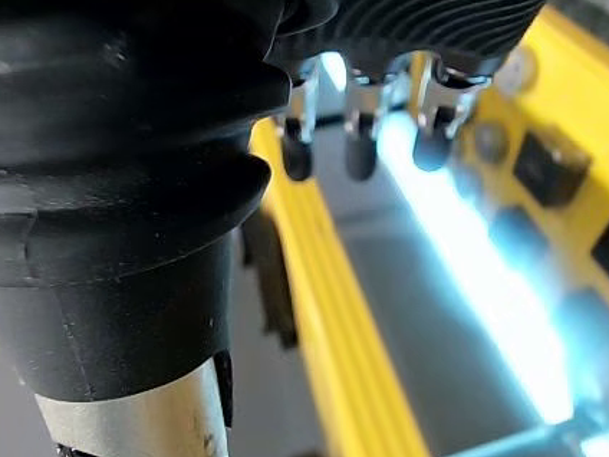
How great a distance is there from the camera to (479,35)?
10.5 centimetres

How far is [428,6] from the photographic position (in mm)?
94

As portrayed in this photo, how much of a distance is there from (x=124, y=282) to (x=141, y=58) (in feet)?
0.12

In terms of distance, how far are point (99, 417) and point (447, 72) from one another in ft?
0.43

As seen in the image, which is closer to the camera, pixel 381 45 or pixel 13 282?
pixel 13 282

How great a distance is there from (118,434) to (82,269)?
4.1 cm

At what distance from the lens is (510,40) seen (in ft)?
0.36

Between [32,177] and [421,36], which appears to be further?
[421,36]

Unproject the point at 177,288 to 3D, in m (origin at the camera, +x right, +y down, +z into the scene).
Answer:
(-0.022, 0.010, 0.076)

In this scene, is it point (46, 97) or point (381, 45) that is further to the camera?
point (381, 45)

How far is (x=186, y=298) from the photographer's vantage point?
0.08m

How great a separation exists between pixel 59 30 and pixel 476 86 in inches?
5.33

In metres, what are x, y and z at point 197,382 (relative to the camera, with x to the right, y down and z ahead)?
(-0.022, 0.031, 0.088)

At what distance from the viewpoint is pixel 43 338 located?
0.07 m

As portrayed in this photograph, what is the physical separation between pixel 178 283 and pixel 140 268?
1.2 cm

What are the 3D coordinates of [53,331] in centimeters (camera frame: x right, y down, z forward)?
(-4.1, 1.7, 7.1)

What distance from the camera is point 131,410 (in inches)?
3.26

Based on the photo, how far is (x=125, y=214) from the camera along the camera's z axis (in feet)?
0.20

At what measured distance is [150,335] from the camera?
7.7 cm

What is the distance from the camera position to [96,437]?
8.2 cm

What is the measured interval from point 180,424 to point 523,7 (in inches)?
4.56
